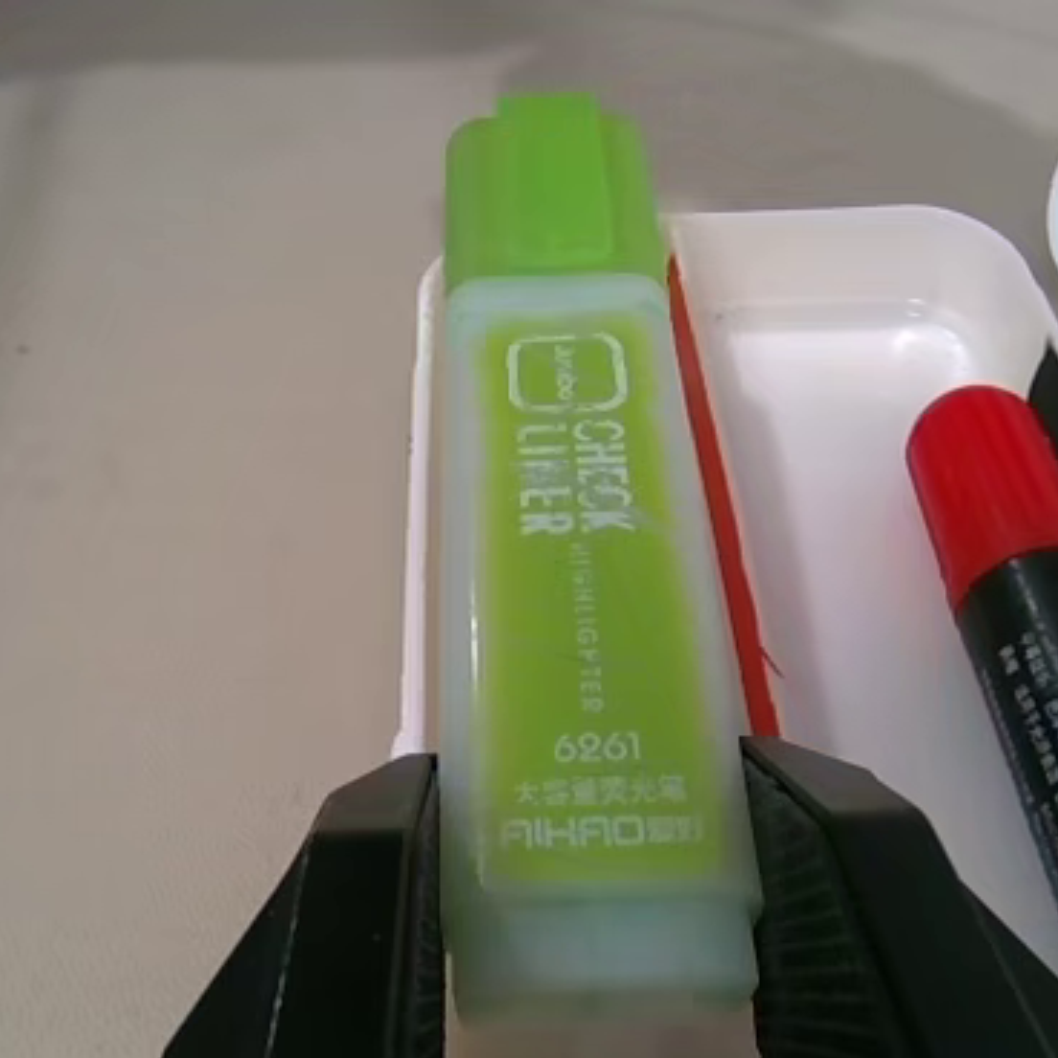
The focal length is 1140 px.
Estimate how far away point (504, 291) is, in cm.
12.2
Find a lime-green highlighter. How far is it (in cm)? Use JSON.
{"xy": [596, 832], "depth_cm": 8.9}
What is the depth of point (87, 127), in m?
0.236
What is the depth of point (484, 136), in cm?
13.5
